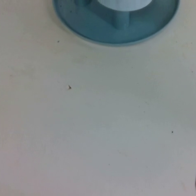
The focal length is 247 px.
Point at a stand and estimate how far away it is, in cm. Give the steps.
Pixel: (111, 33)
Edge pixels: (63, 22), (168, 22)
Span in pixels = 168 - 63 = 105 px
Physical span ~ 15.1 cm
Depth = focal length * physical span / span in pixels = 247 * 15.1 / 105 = 35.5 cm
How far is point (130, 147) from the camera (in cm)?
29.0
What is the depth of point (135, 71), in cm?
33.2
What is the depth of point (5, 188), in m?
0.27
